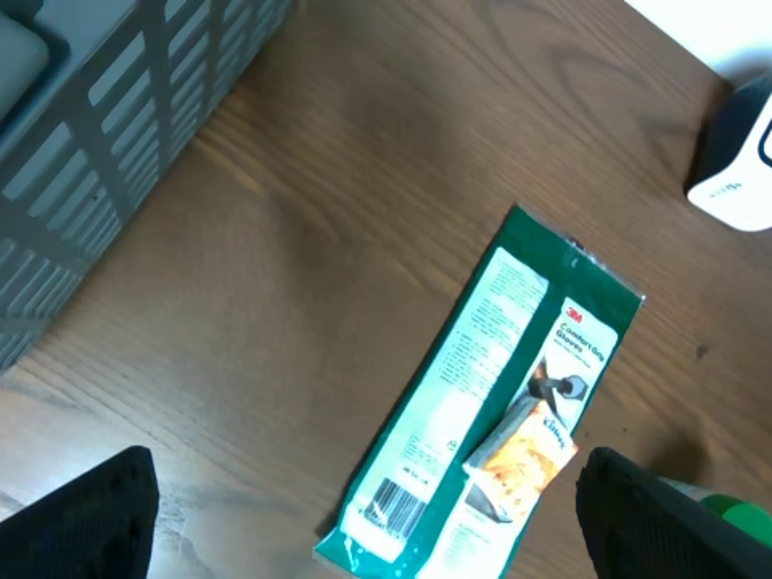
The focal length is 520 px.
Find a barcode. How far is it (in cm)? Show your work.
Location: (393, 513)
Edges: (373, 496), (416, 524)
Apparent span = √((416 - 373)² + (524 - 496)²) = 51 px
Actual span ≈ 3.7 cm
Distance from the camera = focal length · actual span / apparent span = 520 · 3.7 / 51 = 37.7 cm
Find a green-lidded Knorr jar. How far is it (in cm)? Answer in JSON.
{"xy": [747, 515], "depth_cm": 35.9}
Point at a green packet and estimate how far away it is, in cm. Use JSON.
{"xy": [544, 312], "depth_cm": 41.5}
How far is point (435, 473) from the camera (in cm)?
37.1
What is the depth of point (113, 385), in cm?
33.4
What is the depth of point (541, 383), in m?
0.404
